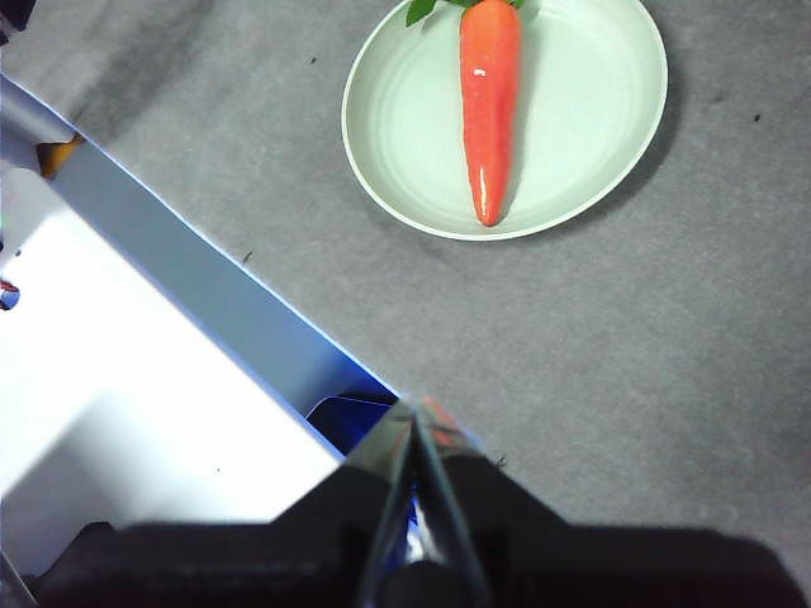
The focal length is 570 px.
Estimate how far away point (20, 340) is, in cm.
42.6
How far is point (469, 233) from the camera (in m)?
0.339
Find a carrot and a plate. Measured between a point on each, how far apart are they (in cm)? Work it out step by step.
Carrot: at (491, 101), depth ≈ 34.1 cm
Plate: at (583, 114), depth ≈ 35.5 cm
Gap in the image plane ≈ 5.9 cm
Depth gap = 35.5 - 34.1 = 1.4 cm
Straight-line distance = sqrt(gap in the image plane^2 + depth gap^2) = sqrt(5.9^2 + 1.4^2) = 6.1 cm
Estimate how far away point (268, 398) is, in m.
0.368
